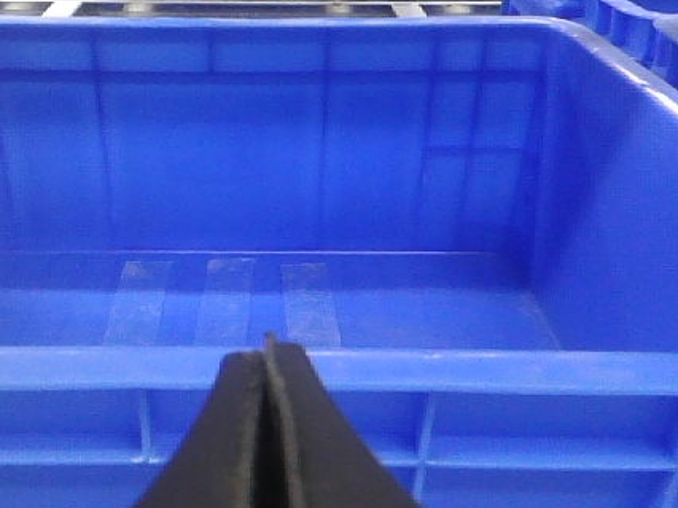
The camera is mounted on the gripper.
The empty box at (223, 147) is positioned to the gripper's left.
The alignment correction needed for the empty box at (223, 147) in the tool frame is 0.018 m to the left and 0.065 m down.
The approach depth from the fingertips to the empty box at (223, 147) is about 0.344 m.
